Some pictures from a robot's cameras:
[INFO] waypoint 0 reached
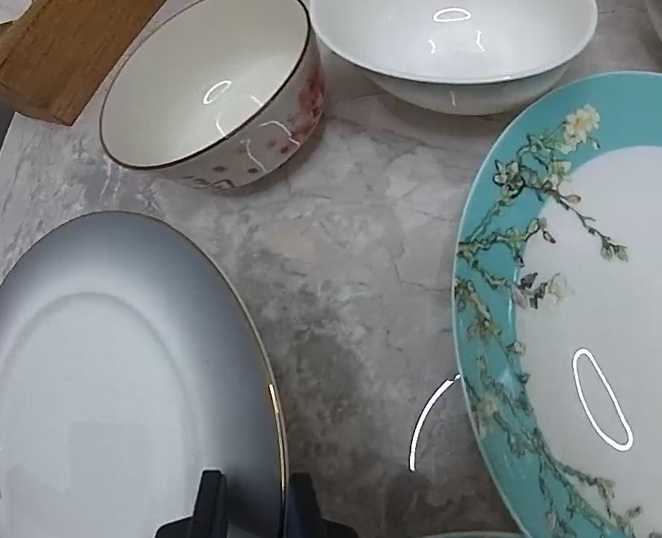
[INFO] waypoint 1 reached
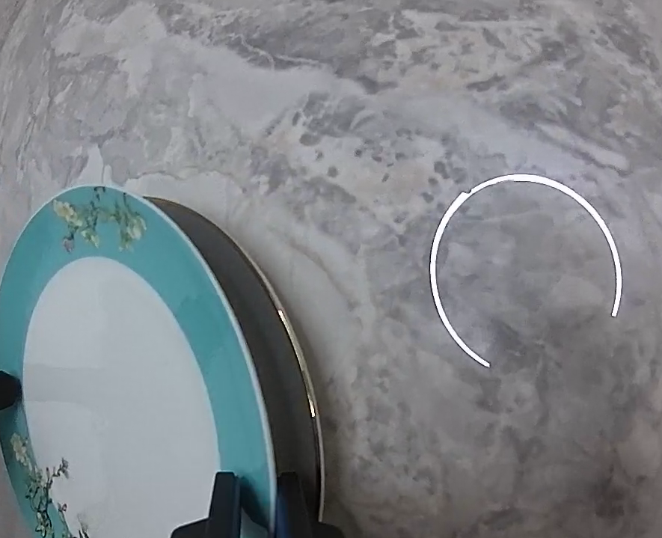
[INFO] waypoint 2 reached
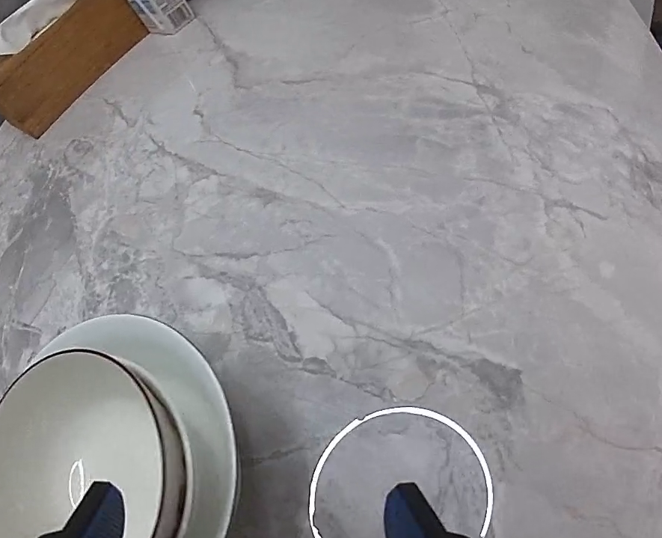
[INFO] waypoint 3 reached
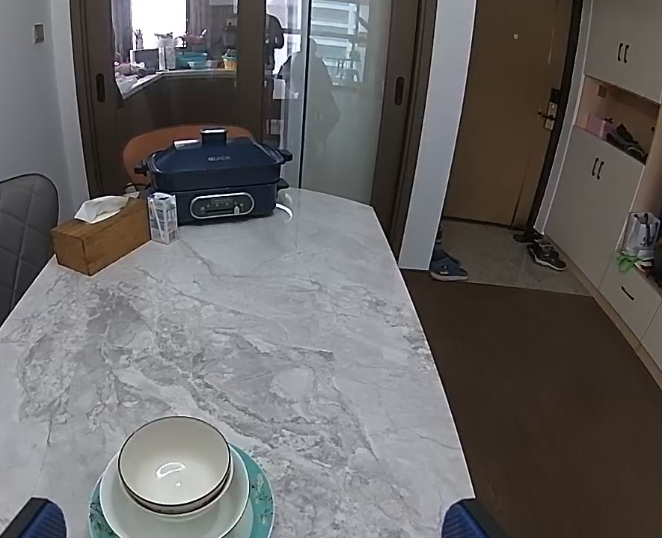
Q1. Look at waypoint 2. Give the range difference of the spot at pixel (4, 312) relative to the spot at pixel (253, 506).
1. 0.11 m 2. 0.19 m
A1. 1

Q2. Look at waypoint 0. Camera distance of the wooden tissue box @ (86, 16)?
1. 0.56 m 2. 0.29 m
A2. 2

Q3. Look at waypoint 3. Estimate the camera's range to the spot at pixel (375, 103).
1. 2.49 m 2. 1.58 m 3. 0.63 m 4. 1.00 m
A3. 1

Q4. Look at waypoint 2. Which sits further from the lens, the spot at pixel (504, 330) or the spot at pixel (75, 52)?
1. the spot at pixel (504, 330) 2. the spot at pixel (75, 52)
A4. 2

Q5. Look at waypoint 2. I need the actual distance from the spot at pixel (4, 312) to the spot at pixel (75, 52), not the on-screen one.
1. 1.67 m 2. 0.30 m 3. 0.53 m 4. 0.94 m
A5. 2

